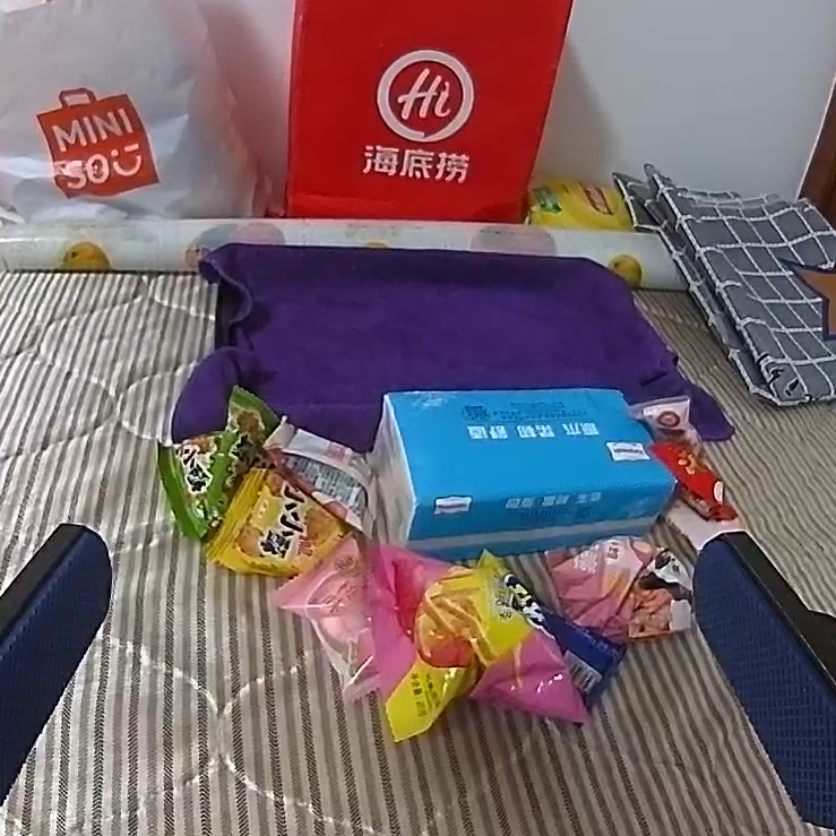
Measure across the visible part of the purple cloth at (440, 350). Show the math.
Physical size: about 34.2 cm
Edge pixels: (215, 344), (675, 358)
Apparent size = sqrt((675 - 215)^2 + (358 - 344)^2) = 460 px
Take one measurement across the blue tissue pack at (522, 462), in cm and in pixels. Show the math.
Physical size: about 9.4 cm
Edge pixels: (522, 391), (524, 553)
Apparent size = sqrt((524 - 522)^2 + (553 - 391)^2) = 162 px
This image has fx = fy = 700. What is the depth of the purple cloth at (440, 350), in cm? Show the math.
Distance = focal length * physical size / apparent size = 700 * 34.2 / 460 = 52.0 cm
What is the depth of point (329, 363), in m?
0.505
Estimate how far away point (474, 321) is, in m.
0.573
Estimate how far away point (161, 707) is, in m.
0.274
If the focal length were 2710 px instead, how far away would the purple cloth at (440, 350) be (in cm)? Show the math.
Distance = focal length * physical size / apparent size = 2710 * 34.2 / 460 = 201.5 cm
